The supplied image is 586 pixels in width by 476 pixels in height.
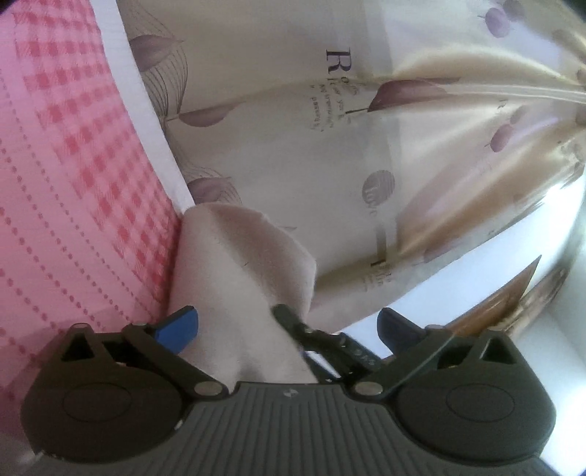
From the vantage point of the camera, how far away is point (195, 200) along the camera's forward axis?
425mm

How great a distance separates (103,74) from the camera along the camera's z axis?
16.0cm

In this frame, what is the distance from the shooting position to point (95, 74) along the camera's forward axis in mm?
143

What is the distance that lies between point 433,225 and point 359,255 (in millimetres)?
204

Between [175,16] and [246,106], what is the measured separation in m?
0.178

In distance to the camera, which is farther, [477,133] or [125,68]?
[477,133]

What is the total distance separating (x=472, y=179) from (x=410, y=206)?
201mm

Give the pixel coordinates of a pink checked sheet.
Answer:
(73, 164)

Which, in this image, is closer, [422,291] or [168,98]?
[168,98]

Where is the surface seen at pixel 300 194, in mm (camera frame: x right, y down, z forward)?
(14, -71, 485)

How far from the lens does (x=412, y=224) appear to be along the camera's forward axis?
60.1 centimetres

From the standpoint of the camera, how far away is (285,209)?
494 mm

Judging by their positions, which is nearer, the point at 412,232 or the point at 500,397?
the point at 500,397

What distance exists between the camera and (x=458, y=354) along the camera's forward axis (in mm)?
75

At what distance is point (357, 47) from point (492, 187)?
1.791 feet

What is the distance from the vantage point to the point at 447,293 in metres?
0.796

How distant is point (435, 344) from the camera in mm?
77

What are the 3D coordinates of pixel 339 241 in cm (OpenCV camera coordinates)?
(10.0, 1.2, 57.4)
